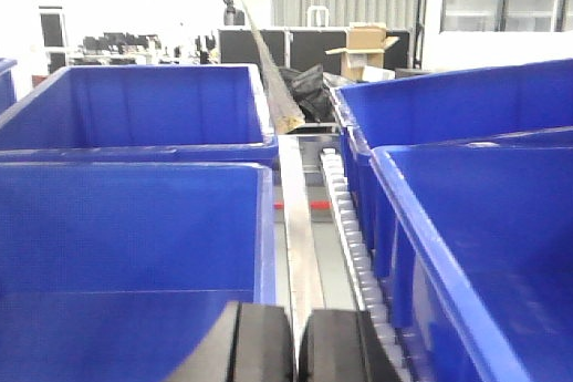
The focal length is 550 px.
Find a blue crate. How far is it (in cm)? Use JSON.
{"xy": [127, 112], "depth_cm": 103.8}
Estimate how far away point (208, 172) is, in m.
0.581
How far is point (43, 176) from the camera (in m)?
0.575
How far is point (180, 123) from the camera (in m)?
1.049
